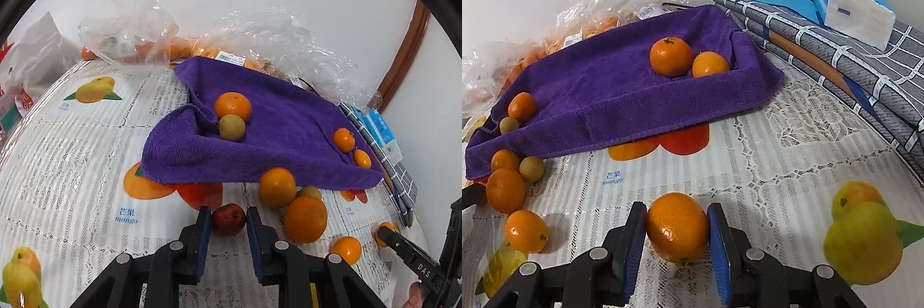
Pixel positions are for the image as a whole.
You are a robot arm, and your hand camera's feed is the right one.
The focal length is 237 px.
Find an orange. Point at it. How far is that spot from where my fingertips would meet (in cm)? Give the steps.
Where the fingertips would meet: at (678, 214), depth ≈ 12.9 cm
Orange: at (677, 227), depth ≈ 10.1 cm
Ahead = object depth - fingertip depth = 10.1 - 12.9 = -2.8 cm
Right of the fingertips ≈ -0.1 cm
Down from the fingertips ≈ -0.2 cm
Total distance = sqrt(ahead^2 + right^2 + down^2) = sqrt((-2.8)^2 + (-0.1)^2 + (-0.2)^2) = 2.8 cm
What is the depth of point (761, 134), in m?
0.161
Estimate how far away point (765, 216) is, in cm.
12.1
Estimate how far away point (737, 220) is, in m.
0.124
